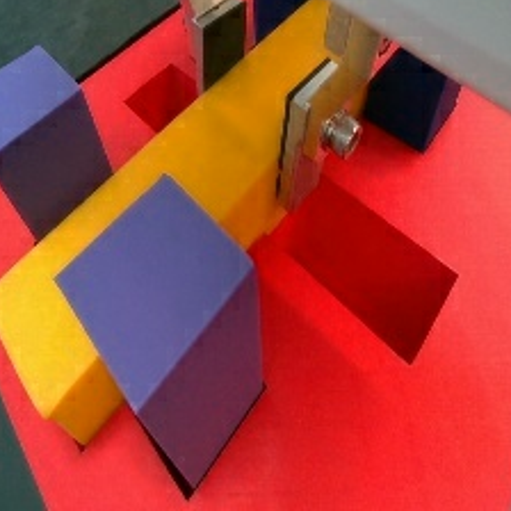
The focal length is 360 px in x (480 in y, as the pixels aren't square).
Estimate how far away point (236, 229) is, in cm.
12.1
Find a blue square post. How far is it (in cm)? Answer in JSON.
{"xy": [163, 295], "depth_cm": 7.0}
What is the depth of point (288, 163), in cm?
11.8
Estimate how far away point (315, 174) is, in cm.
12.8
